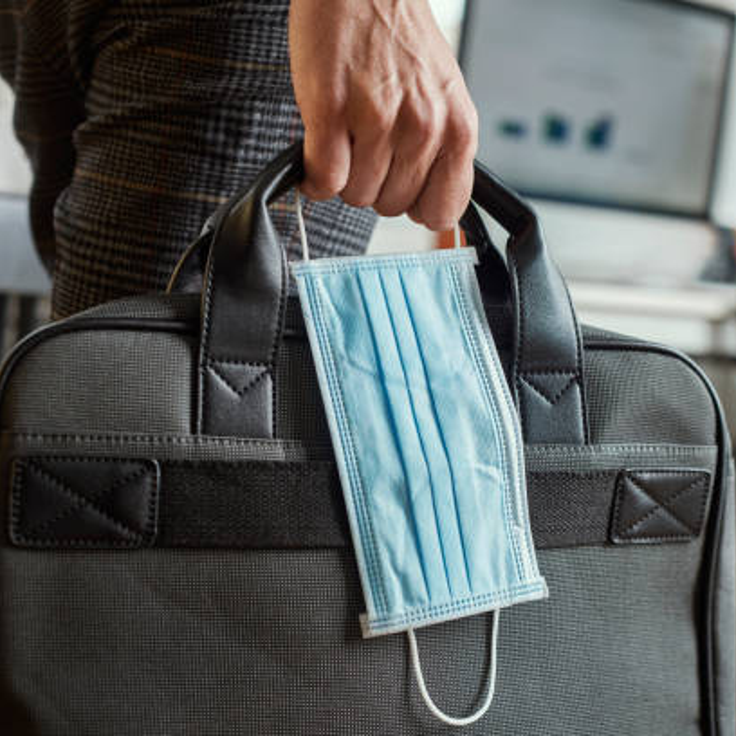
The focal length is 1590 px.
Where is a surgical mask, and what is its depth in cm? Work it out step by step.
Position in the image: (423, 442)
Edge pixels: (383, 258), (480, 713)
Apparent size = sqrt((480 - 383)**2 + (713 - 258)**2) = 465 px
Physical size ~ 23.7 cm
Distance from the camera = focal length * physical size / apparent size = 1590 * 23.7 / 465 = 81.0 cm
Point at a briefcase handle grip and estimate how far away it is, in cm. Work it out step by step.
Position in the image: (267, 293)
Edge pixels: (202, 300), (578, 329)
Apparent size = sqrt((578 - 202)**2 + (329 - 300)**2) = 377 px
Physical size ~ 18.3 cm
Distance from the camera = focal length * physical size / apparent size = 1590 * 18.3 / 377 = 77.2 cm
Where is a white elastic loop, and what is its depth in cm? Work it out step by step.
Position in the image: (424, 686)
Edge pixels: (426, 704), (498, 635)
Apparent size = sqrt((498 - 426)**2 + (704 - 635)**2) = 100 px
Physical size ~ 4.9 cm
Distance from the camera = focal length * physical size / apparent size = 1590 * 4.9 / 100 = 77.9 cm
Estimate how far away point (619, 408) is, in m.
0.86
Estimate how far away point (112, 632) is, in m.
0.74
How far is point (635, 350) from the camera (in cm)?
87.1
